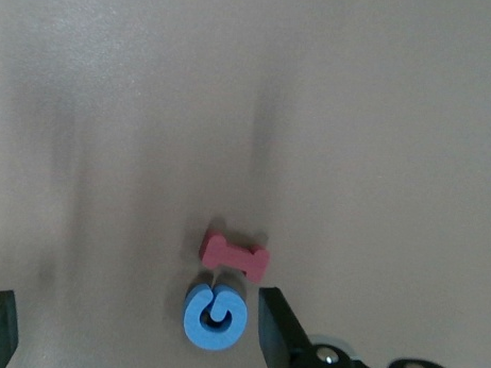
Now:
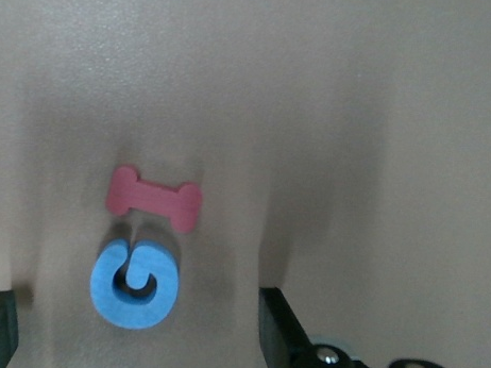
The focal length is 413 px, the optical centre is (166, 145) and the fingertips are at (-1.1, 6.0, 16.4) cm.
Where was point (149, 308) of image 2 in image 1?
[224, 336]
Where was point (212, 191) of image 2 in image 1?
[278, 256]
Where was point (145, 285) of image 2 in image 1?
[223, 319]
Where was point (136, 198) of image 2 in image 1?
[224, 257]
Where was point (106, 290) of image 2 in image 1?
[195, 322]
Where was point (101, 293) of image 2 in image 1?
[191, 323]
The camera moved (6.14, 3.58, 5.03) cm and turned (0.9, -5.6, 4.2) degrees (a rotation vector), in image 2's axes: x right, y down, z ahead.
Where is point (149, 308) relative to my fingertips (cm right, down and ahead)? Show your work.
Match in image 1: (224, 336)
Lens distortion: small
Without the rotation = (224, 336) rotated by (-0.9, 5.6, -4.2) degrees = (281, 342)
Shift in x = 281 − 149 = 132 px
Pixels from centre = 281 − 166 = 115 px
Depth = (focal length × move right − pixels from centre × move ahead) / shift = (413 × 6.14 − 115 × 5.03) / 132 = (2535.82 − 578.45) / 132 = 1957.37 / 132 = 14.8 cm
Right of the camera = (x − centre x) × depth / focal length = (149 − 166) × 14.8 / 413 = -0.6 cm
Down from the camera = (y − centre y) × depth / focal length = (308 − 145) × 14.8 / 413 = 5.8 cm
Offset = (right, down, depth) − fingertips = (-0.6, 5.8, 14.8) − (-1.1, 6.0, 16.4) = (0.5, -0.2, -1.6) cm
Between the fingers? yes
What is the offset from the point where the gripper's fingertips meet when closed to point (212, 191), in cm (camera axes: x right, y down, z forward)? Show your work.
Match in image 1: (278, 256)
Lens distortion: small
Without the rotation = (278, 256) rotated by (-0.9, 5.6, -4.2) degrees = (332, 256)
Shift in x = 332 − 212 = 120 px
Pixels from centre = 332 − 166 = 166 px
Depth = (focal length × move right − pixels from centre × move ahead) / shift = (413 × 6.14 − 166 × 5.03) / 120 = (2535.82 − 834.98) / 120 = 1700.84 / 120 = 14.2 cm
Right of the camera = (x − centre x) × depth / focal length = (212 − 166) × 14.2 / 413 = 1.6 cm
Down from the camera = (y − centre y) × depth / focal length = (191 − 145) × 14.2 / 413 = 1.6 cm
Offset = (right, down, depth) − fingertips = (1.6, 1.6, 14.2) − (-1.1, 6.0, 16.4) = (2.7, -4.4, -2.2) cm
Between the fingers? no
